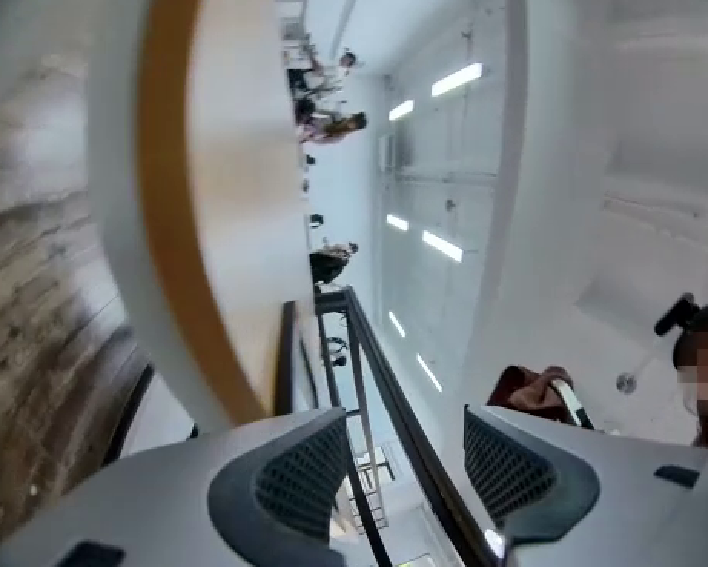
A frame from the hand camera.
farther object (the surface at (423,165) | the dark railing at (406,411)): The surface at (423,165).
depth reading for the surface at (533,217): 5 feet.
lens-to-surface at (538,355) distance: 8 feet.
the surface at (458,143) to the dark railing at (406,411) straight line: 15 feet.
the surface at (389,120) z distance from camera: 19 feet.
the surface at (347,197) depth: 21 feet.
